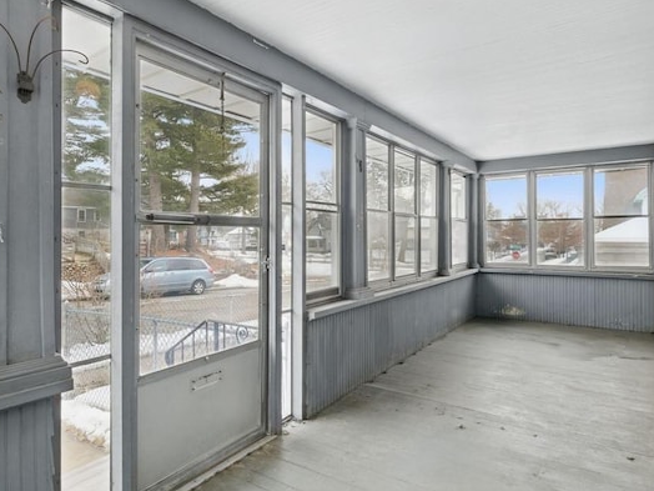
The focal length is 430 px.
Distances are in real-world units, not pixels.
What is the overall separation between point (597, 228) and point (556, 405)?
4.06 metres

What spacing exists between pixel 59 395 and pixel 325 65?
2710 millimetres

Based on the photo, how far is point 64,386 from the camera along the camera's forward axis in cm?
195

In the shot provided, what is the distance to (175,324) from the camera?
8.44 feet

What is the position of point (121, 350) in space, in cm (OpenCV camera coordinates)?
(-103, 53, 224)

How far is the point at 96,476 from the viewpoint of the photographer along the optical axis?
2.26 m

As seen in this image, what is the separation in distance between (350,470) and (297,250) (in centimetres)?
158

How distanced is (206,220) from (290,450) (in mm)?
1634

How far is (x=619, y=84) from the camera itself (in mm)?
3626

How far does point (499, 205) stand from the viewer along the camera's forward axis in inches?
294

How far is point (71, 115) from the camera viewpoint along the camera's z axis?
2116mm

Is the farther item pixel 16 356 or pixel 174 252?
pixel 174 252

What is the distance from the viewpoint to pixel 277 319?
3.17 m

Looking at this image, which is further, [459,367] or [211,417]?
[459,367]

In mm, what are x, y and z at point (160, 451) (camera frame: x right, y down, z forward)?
(-918, 1138, 2464)

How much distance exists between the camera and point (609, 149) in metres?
6.26

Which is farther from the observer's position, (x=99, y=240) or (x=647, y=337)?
(x=647, y=337)

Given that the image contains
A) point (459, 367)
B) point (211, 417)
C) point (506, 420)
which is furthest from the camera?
point (459, 367)

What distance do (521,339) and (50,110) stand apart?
5875 mm

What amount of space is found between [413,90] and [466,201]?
406cm

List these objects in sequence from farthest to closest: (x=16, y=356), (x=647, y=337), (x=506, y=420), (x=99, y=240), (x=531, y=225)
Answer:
(x=531, y=225)
(x=647, y=337)
(x=506, y=420)
(x=99, y=240)
(x=16, y=356)

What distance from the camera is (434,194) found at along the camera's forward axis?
629 centimetres

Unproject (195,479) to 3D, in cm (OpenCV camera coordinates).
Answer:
(-78, 138, 263)
